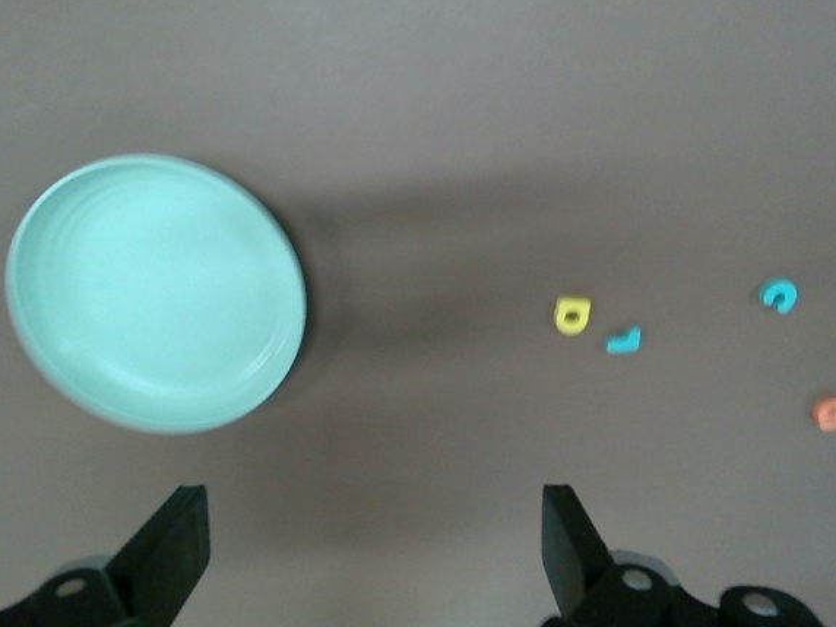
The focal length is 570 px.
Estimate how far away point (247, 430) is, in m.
0.44
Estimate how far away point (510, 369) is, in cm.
43.5
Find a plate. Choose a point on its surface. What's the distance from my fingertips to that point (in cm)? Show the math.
Where the fingertips would meet: at (376, 496), depth: about 16.4 cm
Plate: at (155, 291), depth: about 40.1 cm
Ahead = object depth - fingertip depth = 40.1 - 16.4 = 23.7 cm
Right of the fingertips: about -17.2 cm
Down from the fingertips: about -5.6 cm
Total distance = sqrt(ahead^2 + right^2 + down^2) = sqrt(23.7^2 + (-17.2)^2 + (-5.6)^2) = 29.8 cm
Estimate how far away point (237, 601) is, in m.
0.49
